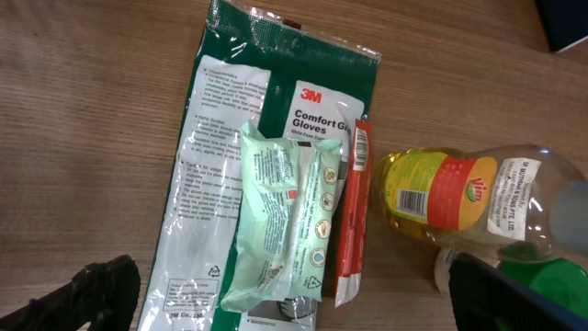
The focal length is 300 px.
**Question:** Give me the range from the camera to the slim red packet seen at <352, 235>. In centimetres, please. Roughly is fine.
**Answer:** It's 23 cm away.

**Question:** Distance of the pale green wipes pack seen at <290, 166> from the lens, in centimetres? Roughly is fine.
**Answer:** Looks like 19 cm.

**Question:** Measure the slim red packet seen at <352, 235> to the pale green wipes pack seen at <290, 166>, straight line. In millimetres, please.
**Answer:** Around 81 mm, point to point.

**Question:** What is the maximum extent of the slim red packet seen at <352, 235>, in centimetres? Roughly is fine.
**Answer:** It's 14 cm long.

